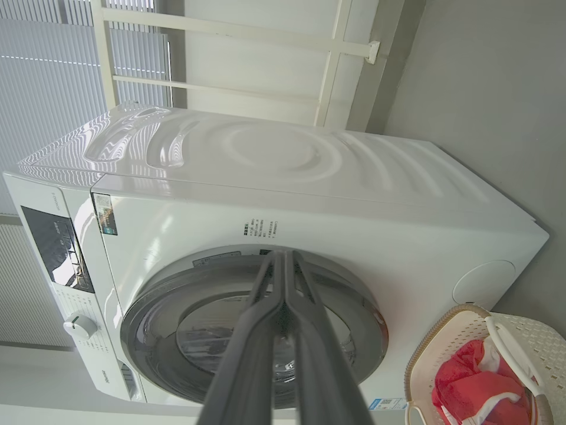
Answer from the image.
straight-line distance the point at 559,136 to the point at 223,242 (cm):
60
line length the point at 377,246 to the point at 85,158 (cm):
49
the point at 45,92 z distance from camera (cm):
136
